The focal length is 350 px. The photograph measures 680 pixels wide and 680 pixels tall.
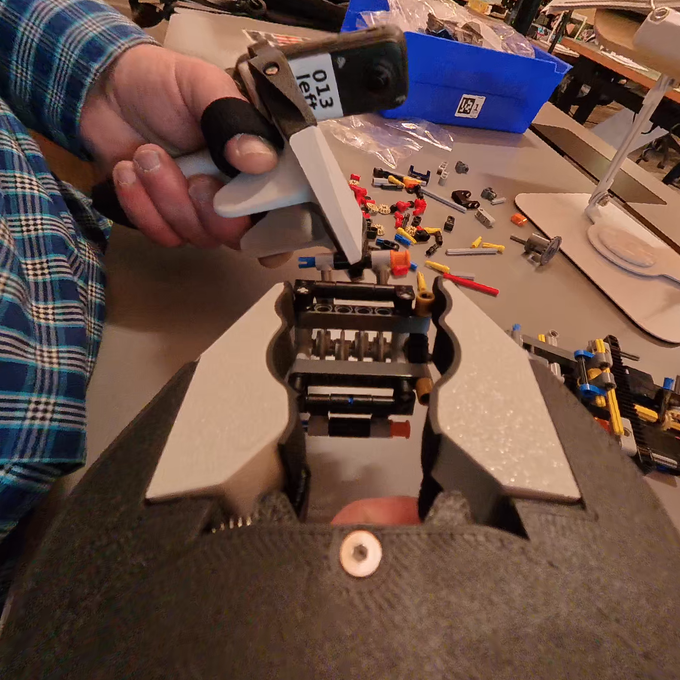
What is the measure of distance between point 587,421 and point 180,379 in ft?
0.306

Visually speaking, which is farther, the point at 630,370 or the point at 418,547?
the point at 630,370

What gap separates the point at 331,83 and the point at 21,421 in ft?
0.777

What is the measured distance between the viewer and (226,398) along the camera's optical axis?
8.2 centimetres

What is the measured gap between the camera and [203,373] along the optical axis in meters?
0.089

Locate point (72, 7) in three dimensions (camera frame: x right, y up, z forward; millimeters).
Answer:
(-134, 169, 172)

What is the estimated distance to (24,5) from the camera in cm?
16.8

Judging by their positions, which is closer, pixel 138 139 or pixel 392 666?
pixel 392 666

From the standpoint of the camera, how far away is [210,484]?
0.217 feet

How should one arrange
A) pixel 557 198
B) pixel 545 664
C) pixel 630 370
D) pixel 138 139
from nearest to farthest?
pixel 545 664 < pixel 138 139 < pixel 630 370 < pixel 557 198

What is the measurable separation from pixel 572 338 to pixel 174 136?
30.3cm

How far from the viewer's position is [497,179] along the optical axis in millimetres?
414

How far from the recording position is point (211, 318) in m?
0.219

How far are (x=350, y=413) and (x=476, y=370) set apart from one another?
6.3cm

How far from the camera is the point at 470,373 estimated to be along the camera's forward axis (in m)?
0.086

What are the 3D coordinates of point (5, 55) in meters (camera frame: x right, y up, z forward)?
(-0.168, 0.145, 0.177)

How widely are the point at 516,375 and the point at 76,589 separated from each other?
91mm

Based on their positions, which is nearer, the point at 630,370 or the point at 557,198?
the point at 630,370

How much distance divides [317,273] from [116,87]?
15.0cm

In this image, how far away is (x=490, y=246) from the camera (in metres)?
0.312

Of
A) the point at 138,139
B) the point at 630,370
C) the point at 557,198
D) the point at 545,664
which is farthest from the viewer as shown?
the point at 557,198

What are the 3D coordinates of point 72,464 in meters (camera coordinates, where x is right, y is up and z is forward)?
(-0.101, -0.046, 0.144)

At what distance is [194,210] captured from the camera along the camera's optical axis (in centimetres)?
19.2
